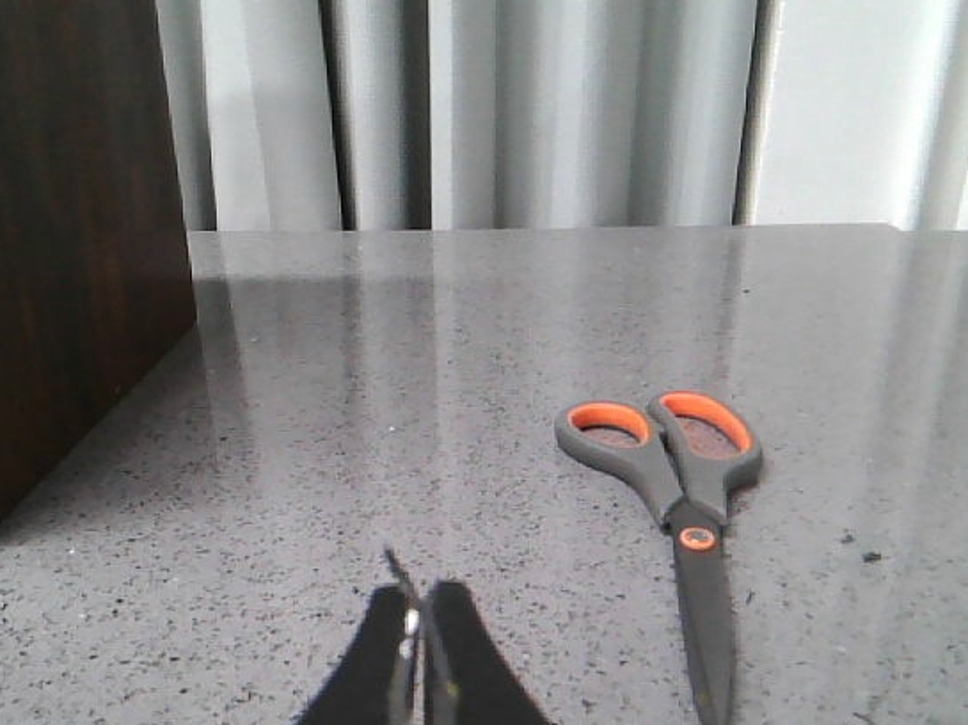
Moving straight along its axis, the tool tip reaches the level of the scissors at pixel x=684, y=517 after 163 millimeters.
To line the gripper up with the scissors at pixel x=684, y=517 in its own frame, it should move 89 millimeters to the right and 67 millimeters down.
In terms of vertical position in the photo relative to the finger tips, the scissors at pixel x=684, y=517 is further up.
